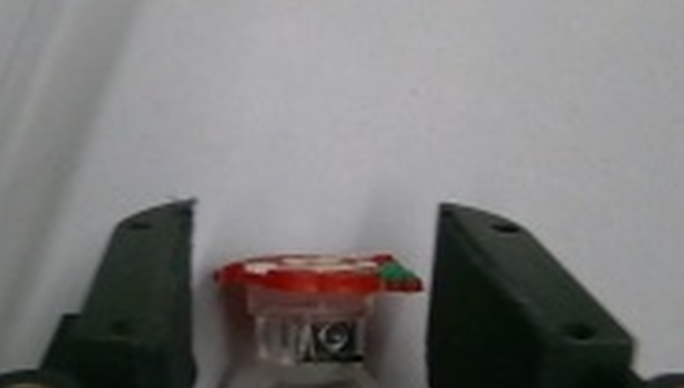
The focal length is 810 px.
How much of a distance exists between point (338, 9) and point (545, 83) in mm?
36

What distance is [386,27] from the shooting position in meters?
0.134

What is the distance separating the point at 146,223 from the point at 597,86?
0.081 meters

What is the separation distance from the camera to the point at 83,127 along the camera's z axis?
0.396 feet

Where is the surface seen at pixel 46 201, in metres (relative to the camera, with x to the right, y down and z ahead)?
(-0.045, 0.001, 0.116)

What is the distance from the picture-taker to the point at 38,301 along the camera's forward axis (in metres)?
0.112

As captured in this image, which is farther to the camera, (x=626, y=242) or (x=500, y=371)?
(x=626, y=242)

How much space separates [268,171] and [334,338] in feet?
0.105

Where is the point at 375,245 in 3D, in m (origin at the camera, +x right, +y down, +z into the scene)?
(0.005, 0.008, 0.123)

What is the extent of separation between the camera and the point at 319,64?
0.427 feet

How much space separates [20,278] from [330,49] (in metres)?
0.060

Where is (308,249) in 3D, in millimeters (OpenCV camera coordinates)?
(-5, 8, 121)

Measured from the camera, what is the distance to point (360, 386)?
0.377 feet

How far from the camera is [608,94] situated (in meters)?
0.137

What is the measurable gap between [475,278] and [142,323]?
1.36 inches

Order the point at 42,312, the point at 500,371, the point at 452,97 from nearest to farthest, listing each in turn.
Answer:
the point at 500,371, the point at 42,312, the point at 452,97

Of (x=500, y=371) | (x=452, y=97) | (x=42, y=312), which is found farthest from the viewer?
(x=452, y=97)

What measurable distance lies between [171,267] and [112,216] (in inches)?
1.53

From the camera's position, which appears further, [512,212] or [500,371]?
[512,212]

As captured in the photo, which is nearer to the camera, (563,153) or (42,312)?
(42,312)

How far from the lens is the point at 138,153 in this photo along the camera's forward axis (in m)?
0.121

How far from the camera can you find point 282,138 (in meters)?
0.125

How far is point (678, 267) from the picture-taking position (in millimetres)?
129
